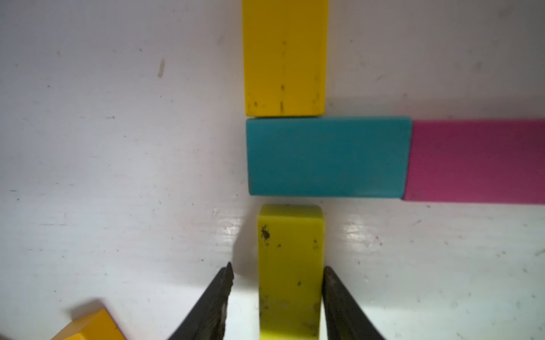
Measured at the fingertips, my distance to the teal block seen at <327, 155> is 2.5 inches.
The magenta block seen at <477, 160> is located 3.7 inches from the end effector's fingertips.
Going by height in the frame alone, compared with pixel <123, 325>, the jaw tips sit higher.
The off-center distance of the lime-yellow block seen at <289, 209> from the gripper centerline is 0.3 inches to the right.
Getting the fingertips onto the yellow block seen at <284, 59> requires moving 0.2 inches to the right, 3.5 inches up and 0.6 inches forward.
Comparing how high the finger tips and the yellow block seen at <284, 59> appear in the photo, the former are lower.
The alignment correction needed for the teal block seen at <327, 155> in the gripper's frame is 0.8 inches to the right and 2.3 inches up.
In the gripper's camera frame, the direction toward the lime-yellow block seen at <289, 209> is up.
